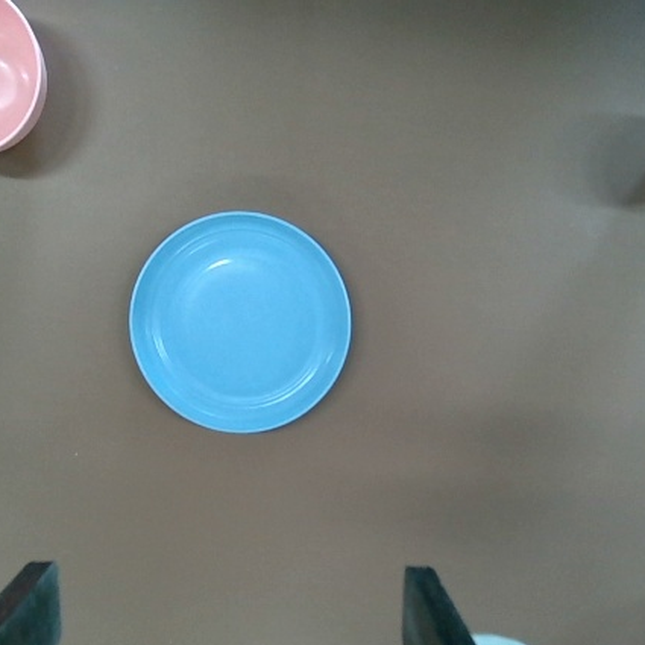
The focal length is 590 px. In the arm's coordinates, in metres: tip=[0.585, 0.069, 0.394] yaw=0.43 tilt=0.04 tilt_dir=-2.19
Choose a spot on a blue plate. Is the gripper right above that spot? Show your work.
Blue plate: at (239, 304)
Going straight down, the gripper lands at: (275, 373)
Error right in the image ≈ -0.033 m
Error up in the image ≈ 0.065 m
Image right, in the arm's axes = (cos(yaw), sin(yaw)) = (cos(0.43), sin(0.43)) = (0.909, 0.417)
Image up, in the arm's axes = (-sin(yaw), cos(yaw)) = (-0.417, 0.909)
Move = error right × image right + error up × image up = -0.033 × (0.909, 0.417) + 0.065 × (-0.417, 0.909) = (-0.057, 0.045) m
New position = tip + move = (0.585, 0.069) + (-0.057, 0.045) = (0.528, 0.114) m
Length of the move = √((-0.057)² + 0.045²) = 0.073 m
Lined up (within 0.02 m)? 0.073 ≥ 0.02, so no
